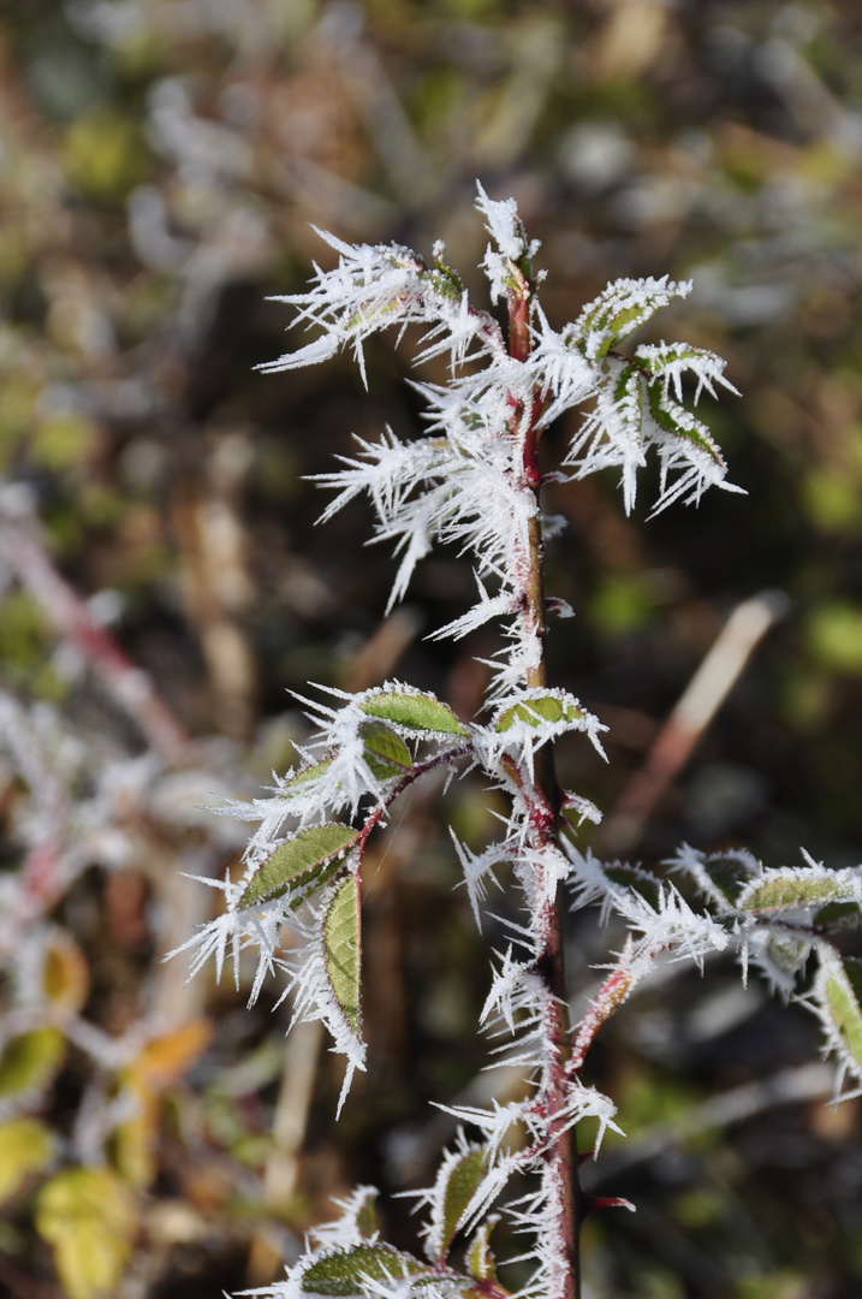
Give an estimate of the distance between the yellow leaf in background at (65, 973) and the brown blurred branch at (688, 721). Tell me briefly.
13.9 cm or so.
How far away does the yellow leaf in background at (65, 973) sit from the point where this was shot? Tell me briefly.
29.5 cm or so.
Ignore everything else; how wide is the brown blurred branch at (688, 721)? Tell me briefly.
My estimate is 0.7 cm.
